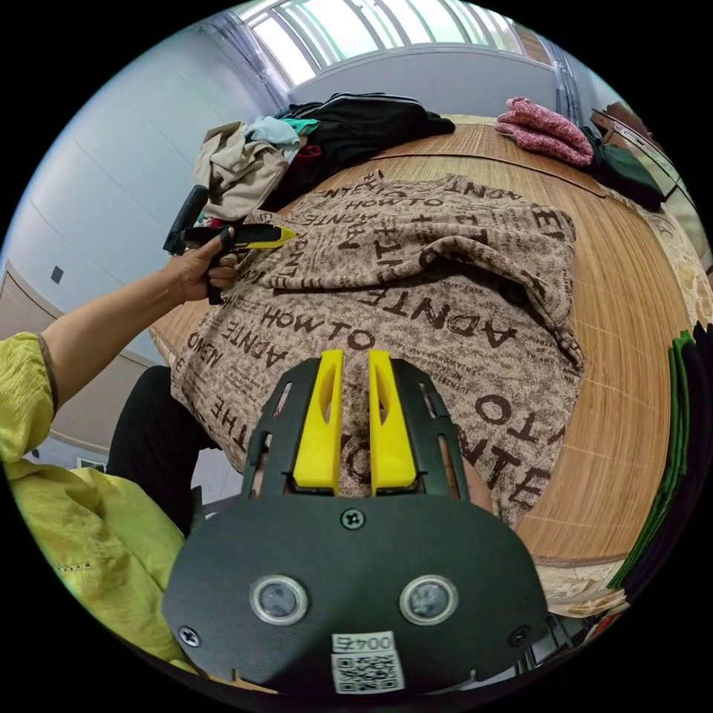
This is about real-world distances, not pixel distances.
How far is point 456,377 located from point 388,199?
0.37 meters

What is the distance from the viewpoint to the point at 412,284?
244 millimetres

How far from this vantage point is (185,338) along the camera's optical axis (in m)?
0.42

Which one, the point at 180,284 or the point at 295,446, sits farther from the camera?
the point at 180,284

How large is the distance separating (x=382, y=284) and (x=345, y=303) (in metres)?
0.06

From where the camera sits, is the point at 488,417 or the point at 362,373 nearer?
the point at 488,417

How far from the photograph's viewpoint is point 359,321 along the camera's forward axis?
249 mm

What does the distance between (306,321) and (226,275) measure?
17.0 cm

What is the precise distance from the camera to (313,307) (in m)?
0.28

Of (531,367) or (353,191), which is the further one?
(353,191)

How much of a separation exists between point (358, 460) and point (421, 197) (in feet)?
1.44

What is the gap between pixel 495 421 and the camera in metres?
0.15

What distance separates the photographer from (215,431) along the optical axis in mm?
280

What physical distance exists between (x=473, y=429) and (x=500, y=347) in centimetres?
8.5

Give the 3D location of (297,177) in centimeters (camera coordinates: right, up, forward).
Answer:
(-17.3, 55.6, 46.7)

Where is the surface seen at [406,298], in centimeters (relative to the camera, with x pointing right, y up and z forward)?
(6.3, 7.6, 24.1)

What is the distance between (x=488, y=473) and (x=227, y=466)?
1334 mm

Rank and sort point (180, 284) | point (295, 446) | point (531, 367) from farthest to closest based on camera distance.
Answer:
point (180, 284)
point (531, 367)
point (295, 446)

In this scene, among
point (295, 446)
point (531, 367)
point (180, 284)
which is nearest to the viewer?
point (295, 446)

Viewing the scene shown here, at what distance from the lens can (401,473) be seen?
6.2 cm

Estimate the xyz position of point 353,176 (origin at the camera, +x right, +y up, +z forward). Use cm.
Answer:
(-0.4, 52.2, 45.1)

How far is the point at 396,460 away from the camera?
6.6 centimetres

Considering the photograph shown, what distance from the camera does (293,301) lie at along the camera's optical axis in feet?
0.99
